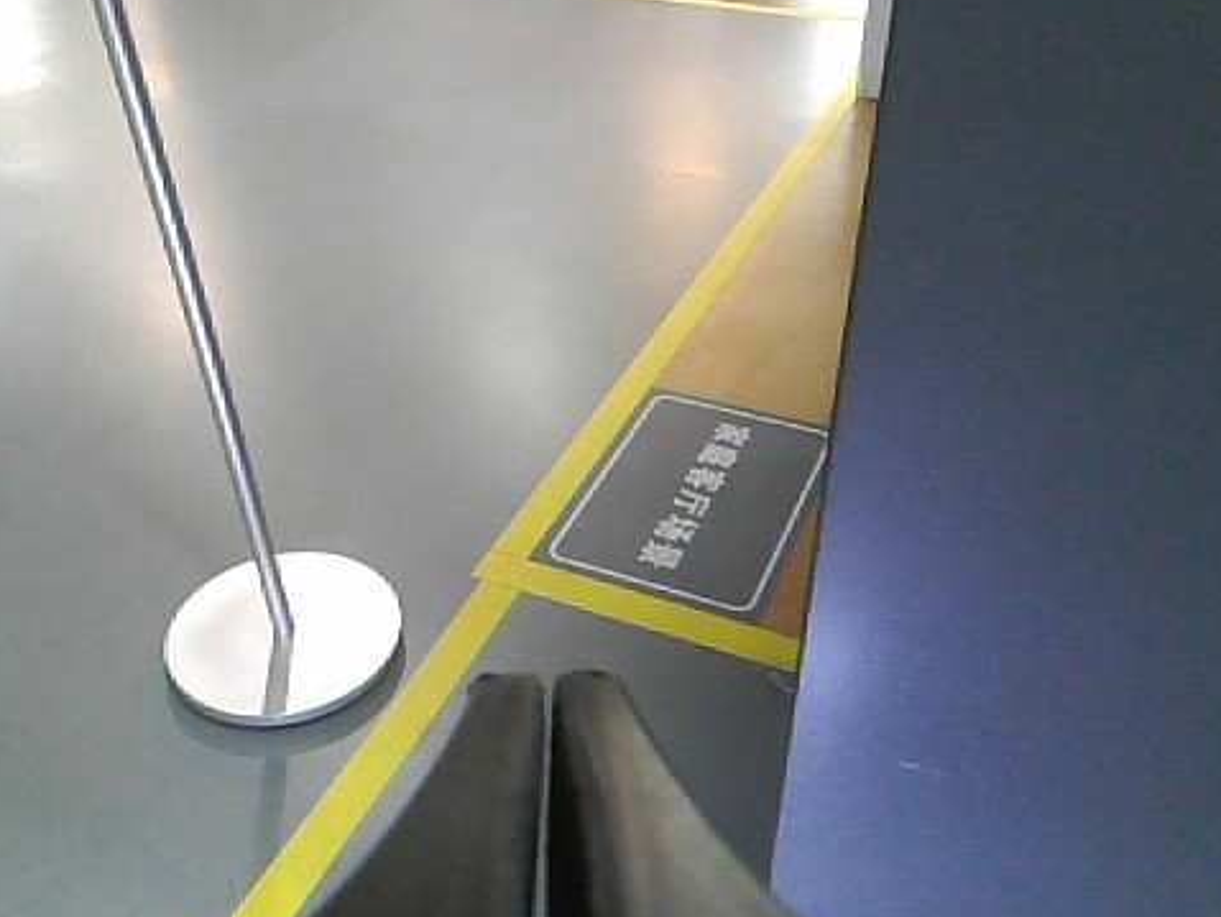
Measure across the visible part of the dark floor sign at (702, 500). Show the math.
Actual span ~ 29.6 cm
Edge pixels: (595, 470), (792, 525)
Span in the image = sqrt((792 - 595)**2 + (525 - 470)**2) = 205 px
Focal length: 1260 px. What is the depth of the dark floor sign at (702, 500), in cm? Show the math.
Distance = focal length * actual span / span in the image = 1260 * 29.6 / 205 = 181.9 cm
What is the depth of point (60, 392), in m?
2.06
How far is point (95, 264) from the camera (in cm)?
244.2
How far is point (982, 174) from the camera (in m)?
0.47
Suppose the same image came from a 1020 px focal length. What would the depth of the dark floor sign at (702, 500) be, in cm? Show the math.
Distance = focal length * actual span / span in the image = 1020 * 29.6 / 205 = 147.3 cm
